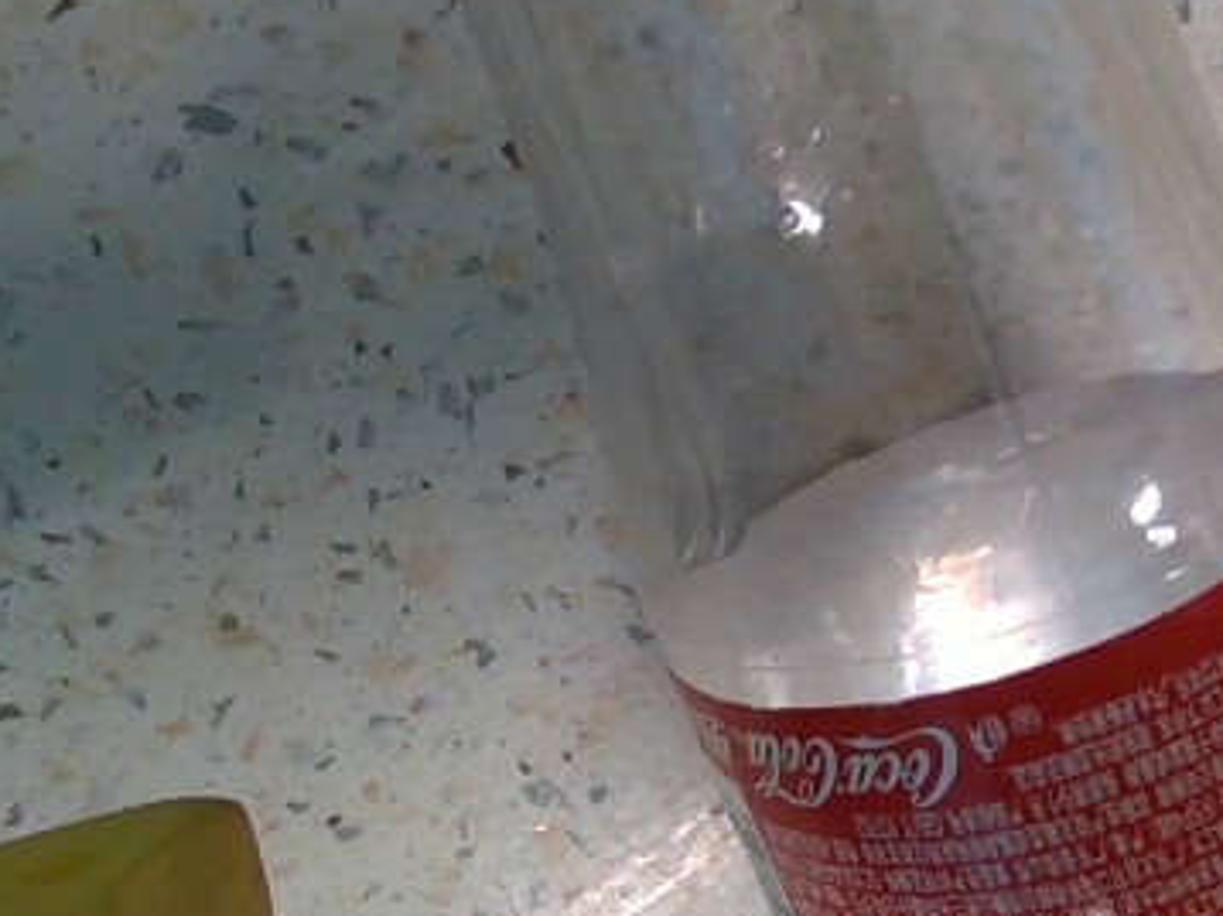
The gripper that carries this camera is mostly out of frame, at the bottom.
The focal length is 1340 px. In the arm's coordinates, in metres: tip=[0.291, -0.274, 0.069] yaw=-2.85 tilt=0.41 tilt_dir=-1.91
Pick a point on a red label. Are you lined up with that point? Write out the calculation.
Red label: at (1074, 890)
Spot straight below the gripper: (803, 837)
Gap right in the image ≈ 0.017 m
Gap up in the image ≈ -0.001 m
Image right, in the arm's axes = (cos(yaw), sin(yaw)) = (cos(-2.85), sin(-2.85)) = (-0.958, -0.287)
Image up, in the arm's axes = (-sin(yaw), cos(yaw)) = (0.287, -0.958)
Move = gap right × image right + gap up × image up = 0.017 × (-0.958, -0.287) + (-0.001) × (0.287, -0.958) = (-0.017, -0.004) m
New position = tip + move = (0.291, -0.274) + (-0.017, -0.004) = (0.274, -0.278) m
Length of the move = √((-0.017)² + (-0.004)²) = 0.017 m
Lined up (within 0.02 m)? 0.017 < 0.02, so yes
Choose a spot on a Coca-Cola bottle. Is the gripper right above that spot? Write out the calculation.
Coca-Cola bottle: at (961, 374)
Spot straight below the gripper: (803, 837)
Gap right in the image ≈ 0.030 m
Gap up in the image ≈ 0.027 m
Image right, in the arm's axes = (cos(yaw), sin(yaw)) = (cos(-2.85), sin(-2.85)) = (-0.958, -0.287)
Image up, in the arm's axes = (-sin(yaw), cos(yaw)) = (0.287, -0.958)
Move = gap right × image right + gap up × image up = 0.030 × (-0.958, -0.287) + 0.027 × (0.287, -0.958) = (-0.021, -0.034) m
New position = tip + move = (0.291, -0.274) + (-0.021, -0.034) = (0.270, -0.308) m
Length of the move = √((-0.021)² + (-0.034)²) = 0.040 m
Lined up (within 0.02 m)? 0.040 ≥ 0.02, so no
